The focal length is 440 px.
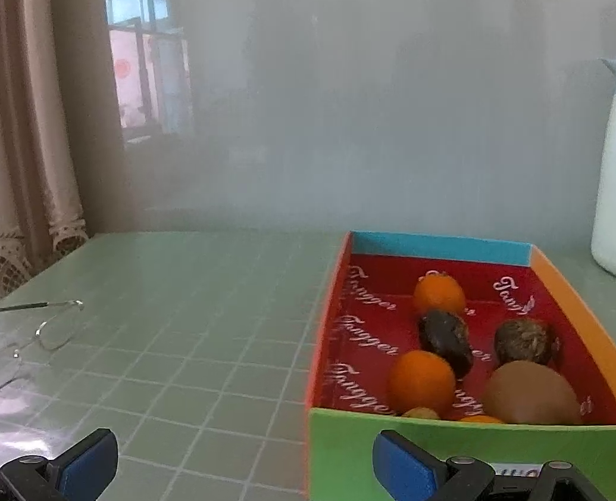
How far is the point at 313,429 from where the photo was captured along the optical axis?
163 mm

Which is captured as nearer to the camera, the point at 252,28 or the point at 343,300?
the point at 343,300

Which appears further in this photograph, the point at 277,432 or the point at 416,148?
the point at 416,148

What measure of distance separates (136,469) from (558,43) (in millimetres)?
629

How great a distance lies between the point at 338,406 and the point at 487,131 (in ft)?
1.402

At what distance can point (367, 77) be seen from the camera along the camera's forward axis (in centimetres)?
53.7

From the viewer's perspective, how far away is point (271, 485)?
0.630 feet

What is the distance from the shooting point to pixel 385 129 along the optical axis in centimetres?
55.2

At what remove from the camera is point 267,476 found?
19.8 cm

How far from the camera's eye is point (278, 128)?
0.578 metres

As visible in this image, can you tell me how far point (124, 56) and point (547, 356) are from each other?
2.089 feet

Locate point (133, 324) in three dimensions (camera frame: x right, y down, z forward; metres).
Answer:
(-0.144, 0.059, 0.346)

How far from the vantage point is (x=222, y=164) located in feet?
1.992

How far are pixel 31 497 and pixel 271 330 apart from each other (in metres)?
0.274

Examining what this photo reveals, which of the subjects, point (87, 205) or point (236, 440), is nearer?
point (236, 440)

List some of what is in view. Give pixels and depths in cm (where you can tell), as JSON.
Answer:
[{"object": "pale grey glossy wall", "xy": [366, 96], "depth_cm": 54.4}, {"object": "green gridded counter", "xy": [188, 334], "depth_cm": 33.1}, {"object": "bright window", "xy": [146, 72]}]

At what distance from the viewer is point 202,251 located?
0.517m

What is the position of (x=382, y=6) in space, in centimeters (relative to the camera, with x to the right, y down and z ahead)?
(10.3, -31.2, 50.2)
